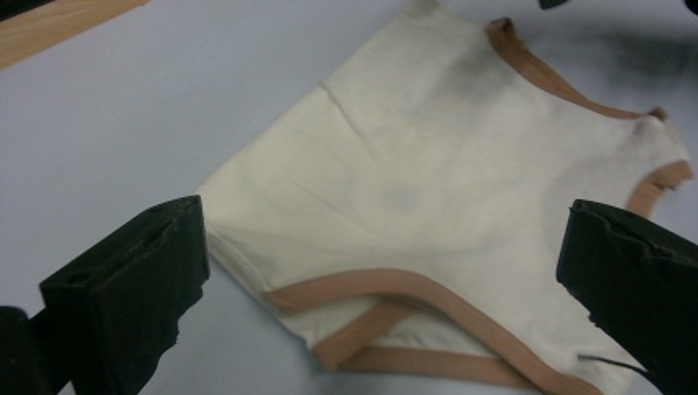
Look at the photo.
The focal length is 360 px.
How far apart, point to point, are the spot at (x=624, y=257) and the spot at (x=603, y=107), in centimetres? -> 24.3cm
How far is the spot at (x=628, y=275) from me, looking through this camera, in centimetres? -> 6.9cm
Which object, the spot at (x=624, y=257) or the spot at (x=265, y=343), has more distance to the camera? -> The spot at (x=265, y=343)
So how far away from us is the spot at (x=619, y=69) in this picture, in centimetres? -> 29.2cm
